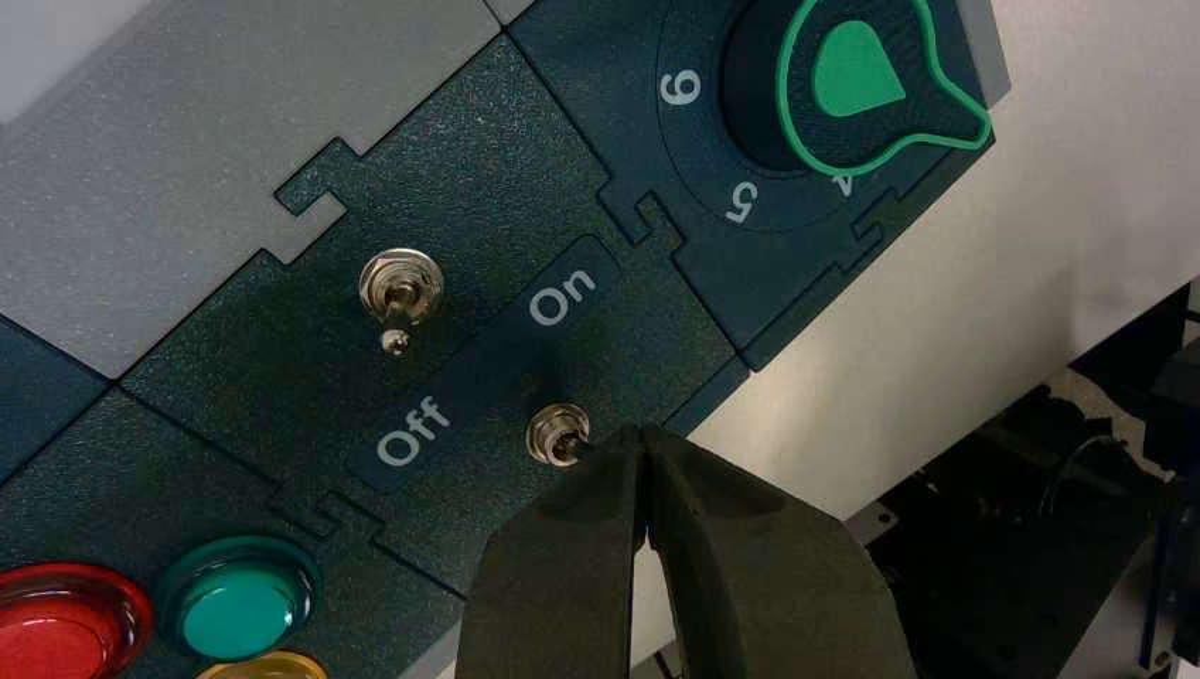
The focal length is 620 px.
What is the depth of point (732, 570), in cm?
7.6
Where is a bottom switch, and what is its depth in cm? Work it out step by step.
Pixel: (559, 434)
Edge pixels: (557, 403), (557, 467)
Span in the image = 467 − 403 = 64 px
Real span ≈ 1.6 cm
Distance from the camera = focal length × real span / span in the image = 620 × 1.6 / 64 = 15.5 cm
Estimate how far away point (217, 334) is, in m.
0.119
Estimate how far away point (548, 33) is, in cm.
12.4
